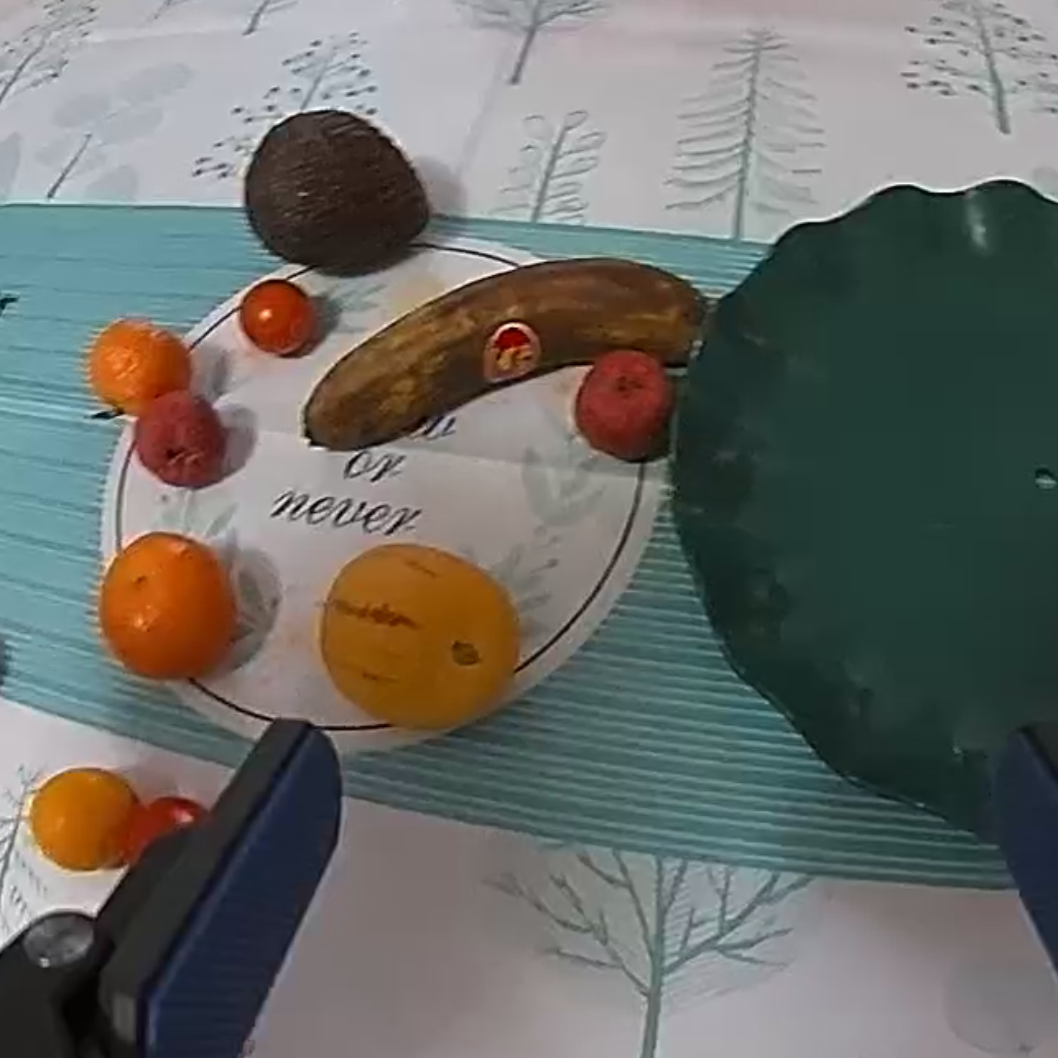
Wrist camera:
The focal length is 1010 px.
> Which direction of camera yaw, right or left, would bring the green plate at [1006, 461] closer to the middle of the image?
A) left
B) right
B) right
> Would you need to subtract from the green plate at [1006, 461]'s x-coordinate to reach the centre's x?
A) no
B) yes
B) yes
